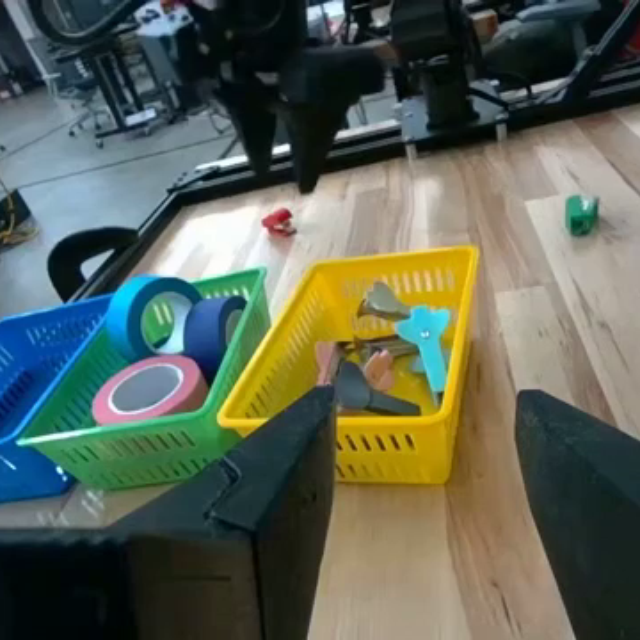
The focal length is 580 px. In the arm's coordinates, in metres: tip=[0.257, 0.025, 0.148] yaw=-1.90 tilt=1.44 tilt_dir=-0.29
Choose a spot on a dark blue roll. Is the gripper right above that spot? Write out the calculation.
Dark blue roll: at (217, 312)
Spot straight below the gripper: below the image
Gap right in the image ≈ -0.131 m
Gap up in the image ≈ 0.233 m
Image right, in the arm's axes = (cos(yaw), sin(yaw)) = (cos(-1.90), sin(-1.90)) = (-0.323, -0.946)
Image up, in the arm's axes = (-sin(yaw), cos(yaw)) = (0.946, -0.323)
Move = gap right × image right + gap up × image up = -0.131 × (-0.323, -0.946) + 0.233 × (0.946, -0.323) = (0.263, 0.049) m
New position = tip + move = (0.257, 0.025) + (0.263, 0.049) = (0.520, 0.074) m
Length of the move = √(0.263² + 0.049²) = 0.268 m
Lined up (within 0.02 m)? 0.268 ≥ 0.02, so no
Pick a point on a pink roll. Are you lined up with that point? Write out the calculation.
Pink roll: at (157, 390)
Spot straight below the gripper: below the image
Gap right in the image ≈ -0.162 m
Gap up in the image ≈ 0.183 m
Image right, in the arm's axes = (cos(yaw), sin(yaw)) = (cos(-1.90), sin(-1.90)) = (-0.323, -0.946)
Image up, in the arm's axes = (-sin(yaw), cos(yaw)) = (0.946, -0.323)
Move = gap right × image right + gap up × image up = -0.162 × (-0.323, -0.946) + 0.183 × (0.946, -0.323) = (0.225, 0.094) m
New position = tip + move = (0.257, 0.025) + (0.225, 0.094) = (0.482, 0.119) m
Length of the move = √(0.225² + 0.094²) = 0.244 m
Lined up (within 0.02 m)? 0.244 ≥ 0.02, so no
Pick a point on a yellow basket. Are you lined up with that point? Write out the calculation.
Yellow basket: at (395, 450)
Spot straight below the gripper: below the image
Gap right in the image ≈ -0.030 m
Gap up in the image ≈ 0.123 m
Image right, in the arm's axes = (cos(yaw), sin(yaw)) = (cos(-1.90), sin(-1.90)) = (-0.323, -0.946)
Image up, in the arm's axes = (-sin(yaw), cos(yaw)) = (0.946, -0.323)
Move = gap right × image right + gap up × image up = -0.030 × (-0.323, -0.946) + 0.123 × (0.946, -0.323) = (0.126, -0.011) m
New position = tip + move = (0.257, 0.025) + (0.126, -0.011) = (0.383, 0.014) m
Length of the move = √(0.126² + (-0.011)²) = 0.126 m
Lined up (within 0.02 m)? 0.126 ≥ 0.02, so no
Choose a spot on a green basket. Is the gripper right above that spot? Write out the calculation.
Green basket: at (153, 452)
Spot straight below the gripper: below the image
Gap right in the image ≈ -0.158 m
Gap up in the image ≈ 0.146 m
Image right, in the arm's axes = (cos(yaw), sin(yaw)) = (cos(-1.90), sin(-1.90)) = (-0.323, -0.946)
Image up, in the arm's axes = (-sin(yaw), cos(yaw)) = (0.946, -0.323)
Move = gap right × image right + gap up × image up = -0.158 × (-0.323, -0.946) + 0.146 × (0.946, -0.323) = (0.189, 0.102) m
New position = tip + move = (0.257, 0.025) + (0.189, 0.102) = (0.446, 0.127) m
Length of the move = √(0.189² + 0.102²) = 0.215 m
Lined up (within 0.02 m)? 0.215 ≥ 0.02, so no
